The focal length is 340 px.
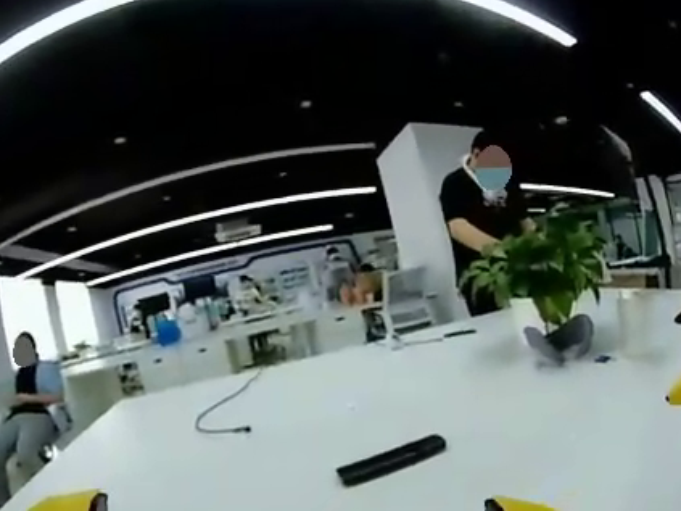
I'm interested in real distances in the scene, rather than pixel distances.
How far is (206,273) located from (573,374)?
5164mm

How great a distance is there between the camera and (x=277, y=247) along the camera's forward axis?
17.459ft

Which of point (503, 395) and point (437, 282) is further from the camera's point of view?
point (437, 282)

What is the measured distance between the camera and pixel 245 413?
0.67 metres

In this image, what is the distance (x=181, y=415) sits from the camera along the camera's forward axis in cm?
71.2

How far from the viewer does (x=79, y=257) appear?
4.13m

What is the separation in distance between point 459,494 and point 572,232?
0.67 m

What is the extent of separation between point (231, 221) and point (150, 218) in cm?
124.9

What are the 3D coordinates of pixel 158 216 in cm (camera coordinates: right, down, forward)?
(-261.7, -67.9, 448.9)

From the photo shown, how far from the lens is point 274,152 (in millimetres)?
3651

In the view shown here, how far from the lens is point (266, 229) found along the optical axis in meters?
5.25

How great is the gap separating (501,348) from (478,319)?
45.3 centimetres

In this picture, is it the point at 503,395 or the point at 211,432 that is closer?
the point at 503,395

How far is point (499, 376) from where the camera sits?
1.994ft

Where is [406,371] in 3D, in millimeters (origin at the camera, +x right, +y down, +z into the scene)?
(165, 274, 781)

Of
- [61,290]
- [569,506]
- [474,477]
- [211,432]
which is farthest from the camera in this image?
[61,290]

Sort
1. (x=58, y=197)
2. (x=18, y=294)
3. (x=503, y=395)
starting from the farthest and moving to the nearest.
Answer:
(x=18, y=294) > (x=58, y=197) > (x=503, y=395)

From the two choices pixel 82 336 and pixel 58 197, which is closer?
pixel 58 197

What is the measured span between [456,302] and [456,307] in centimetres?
4.4

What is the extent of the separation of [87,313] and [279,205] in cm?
356.0

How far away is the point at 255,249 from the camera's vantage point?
5224 mm

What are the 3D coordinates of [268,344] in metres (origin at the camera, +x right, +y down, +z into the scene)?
(-0.991, 1.204, 4.472)

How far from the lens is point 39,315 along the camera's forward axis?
350.3 cm
